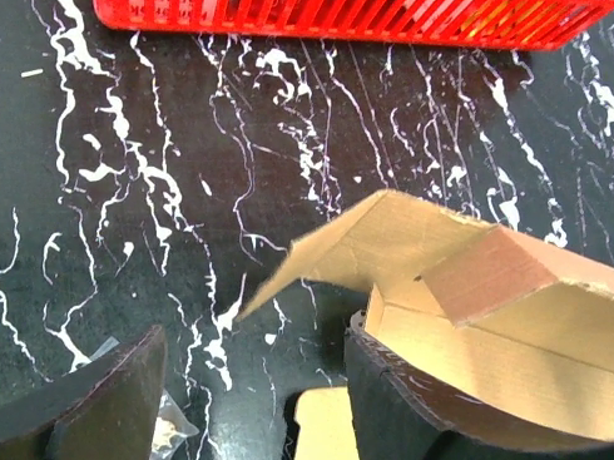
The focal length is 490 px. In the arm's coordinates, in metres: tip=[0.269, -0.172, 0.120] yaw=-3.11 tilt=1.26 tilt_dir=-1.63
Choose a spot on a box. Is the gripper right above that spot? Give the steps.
Box: pixel (457, 302)
Where the gripper would land: (192, 392)
Error right in the picture ≈ 0.096 m
Error up in the picture ≈ 0.029 m
Picture right, in the arm's axes = (cos(yaw), sin(yaw)) = (cos(-3.11), sin(-3.11)) = (-1.000, -0.032)
Picture up, in the arm's axes = (-sin(yaw), cos(yaw)) = (0.032, -1.000)
Move = error right × picture right + error up × picture up = 0.096 × (-1.000, -0.032) + 0.029 × (0.032, -1.000) = (-0.095, -0.032) m
Goal = tip + move = (0.269, -0.172) + (-0.095, -0.032) = (0.174, -0.204) m
Length of the move = √((-0.095)² + (-0.032)²) = 0.100 m
Lined up (within 0.02 m)? 0.100 ≥ 0.02, so no
